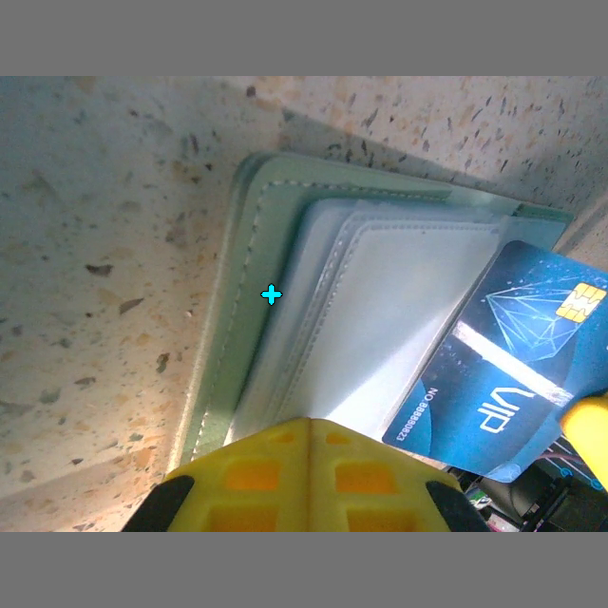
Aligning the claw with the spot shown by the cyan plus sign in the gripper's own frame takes seven millimetres to the left and forty-four millimetres up.
